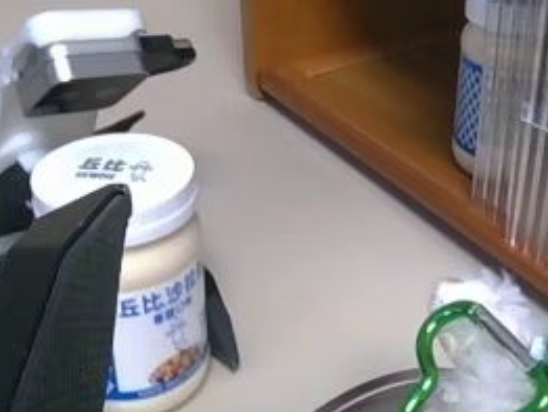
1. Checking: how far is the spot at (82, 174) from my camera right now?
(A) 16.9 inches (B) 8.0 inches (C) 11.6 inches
(C) 11.6 inches
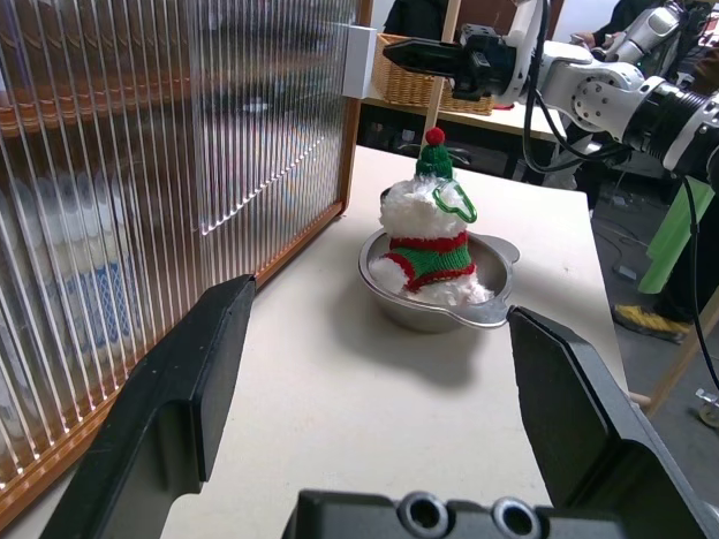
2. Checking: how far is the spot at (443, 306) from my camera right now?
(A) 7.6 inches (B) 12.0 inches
(B) 12.0 inches
